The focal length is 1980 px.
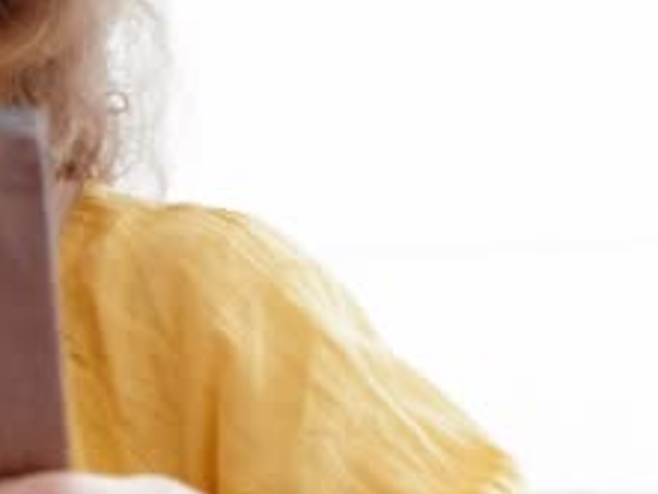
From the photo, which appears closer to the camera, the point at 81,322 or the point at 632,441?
the point at 81,322

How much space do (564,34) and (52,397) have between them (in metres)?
1.71

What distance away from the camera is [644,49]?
2240 mm

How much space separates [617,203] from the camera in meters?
2.29

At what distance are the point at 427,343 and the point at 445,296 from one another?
0.22 ft

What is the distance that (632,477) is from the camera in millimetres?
2330

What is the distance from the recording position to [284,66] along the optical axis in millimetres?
2419

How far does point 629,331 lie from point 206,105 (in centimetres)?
58

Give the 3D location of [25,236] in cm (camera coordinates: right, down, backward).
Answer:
(-9, 0, -59)

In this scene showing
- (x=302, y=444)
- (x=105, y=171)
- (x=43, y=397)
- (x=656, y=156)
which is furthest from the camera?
(x=656, y=156)

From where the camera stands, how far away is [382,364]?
49.9 inches

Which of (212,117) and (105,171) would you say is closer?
(105,171)

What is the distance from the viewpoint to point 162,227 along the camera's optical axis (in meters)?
1.34

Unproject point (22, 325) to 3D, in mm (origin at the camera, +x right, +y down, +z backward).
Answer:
(-95, 25, -612)

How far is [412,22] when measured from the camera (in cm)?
236

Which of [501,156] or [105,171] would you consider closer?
[105,171]

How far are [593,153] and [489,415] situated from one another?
1.10ft

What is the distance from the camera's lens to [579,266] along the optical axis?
91.2 inches

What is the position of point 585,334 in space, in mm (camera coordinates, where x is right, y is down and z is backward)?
(292, 100, -2330)

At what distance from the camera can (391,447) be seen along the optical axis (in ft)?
3.94

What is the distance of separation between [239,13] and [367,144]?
0.76 ft

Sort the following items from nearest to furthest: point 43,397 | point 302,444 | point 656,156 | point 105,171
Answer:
point 43,397 → point 302,444 → point 105,171 → point 656,156

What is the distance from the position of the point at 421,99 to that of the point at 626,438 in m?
0.45
